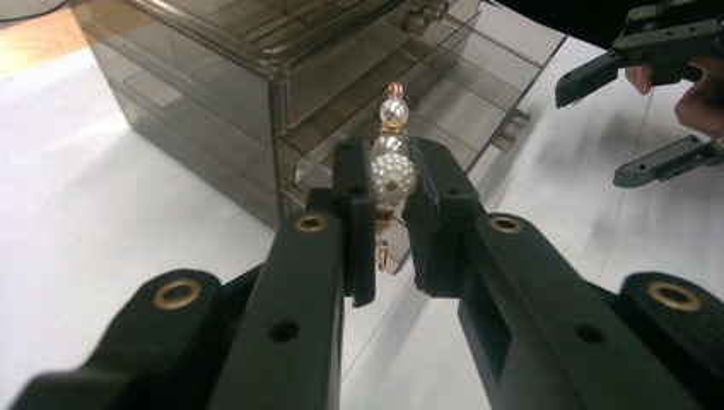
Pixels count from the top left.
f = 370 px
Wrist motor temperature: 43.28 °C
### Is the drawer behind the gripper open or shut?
Open

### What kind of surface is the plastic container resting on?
A white tabletop

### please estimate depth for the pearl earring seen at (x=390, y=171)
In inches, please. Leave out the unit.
3.9

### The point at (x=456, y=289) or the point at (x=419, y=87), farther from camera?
point at (x=419, y=87)

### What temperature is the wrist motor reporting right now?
The wrist motor is reporting 43.28 °C.

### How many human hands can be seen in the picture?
Just one

